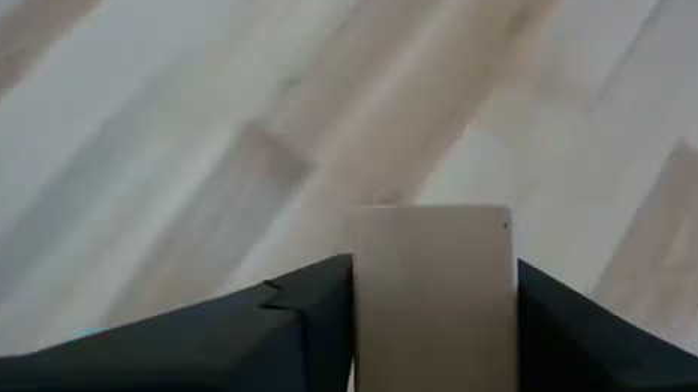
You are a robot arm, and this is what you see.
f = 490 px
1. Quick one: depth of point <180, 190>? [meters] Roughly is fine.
0.22 m, roughly.
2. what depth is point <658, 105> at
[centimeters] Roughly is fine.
Depth: 23 cm.
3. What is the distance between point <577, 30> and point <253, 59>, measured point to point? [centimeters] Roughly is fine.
16 cm
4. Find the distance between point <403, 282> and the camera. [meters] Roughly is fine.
0.09 m, roughly.
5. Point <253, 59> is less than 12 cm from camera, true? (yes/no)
no
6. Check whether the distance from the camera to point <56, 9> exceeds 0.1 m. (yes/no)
yes
